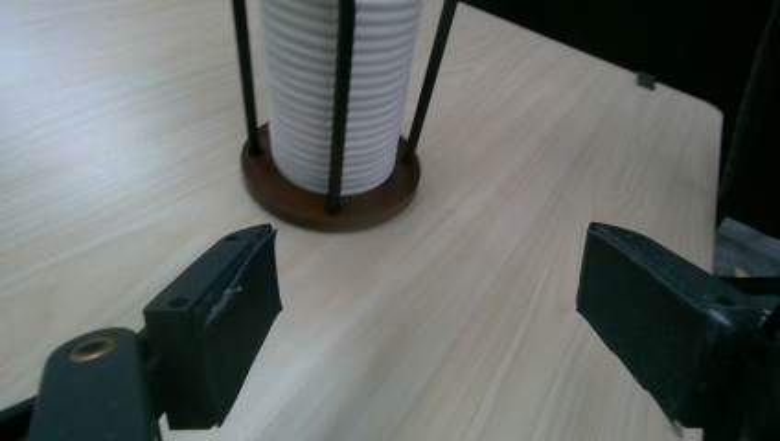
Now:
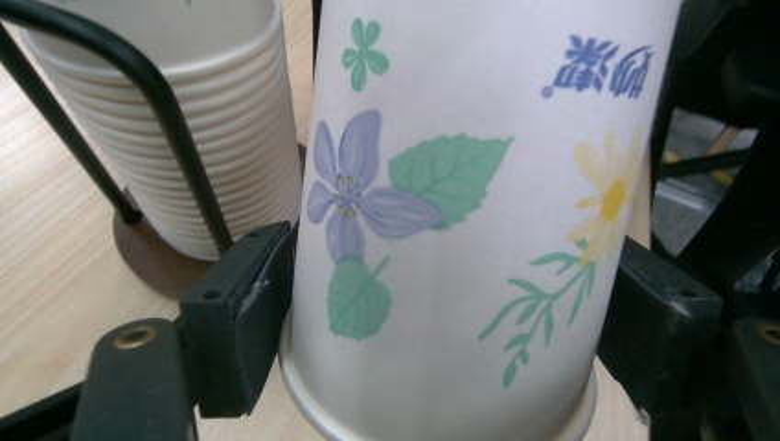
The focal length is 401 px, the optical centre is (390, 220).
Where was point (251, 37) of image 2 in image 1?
out of view
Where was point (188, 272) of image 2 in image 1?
[293, 198]
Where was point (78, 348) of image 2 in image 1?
[194, 235]
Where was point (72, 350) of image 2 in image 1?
[190, 235]
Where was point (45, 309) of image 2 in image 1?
[176, 203]
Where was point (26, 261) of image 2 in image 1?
[169, 169]
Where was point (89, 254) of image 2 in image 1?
[215, 175]
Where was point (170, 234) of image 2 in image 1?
[289, 160]
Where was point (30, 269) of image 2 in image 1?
[170, 175]
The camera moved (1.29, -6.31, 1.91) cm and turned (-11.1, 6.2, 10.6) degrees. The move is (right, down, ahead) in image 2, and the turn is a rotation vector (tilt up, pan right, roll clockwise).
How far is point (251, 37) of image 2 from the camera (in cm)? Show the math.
In image 1: out of view, so can't triangulate
Depth ≈ 11.5 cm
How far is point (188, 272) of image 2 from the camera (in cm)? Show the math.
In image 1: (293, 198)
Lens distortion: small
Without the rotation = (293, 198) rotated by (11.1, -6.2, -10.6) degrees = (233, 140)
Shift in y = 140 - 272 = -132 px
Pixels from centre = 140 - 220 = -80 px
Depth = (focal length · move down - pixels from centre · move ahead) / shift = (401 · (-6.31) - (-80) · 1.91) / (-132) = (-2530.31 - (-152.8)) / (-132) = -2377.51 / (-132) = 18.0 cm
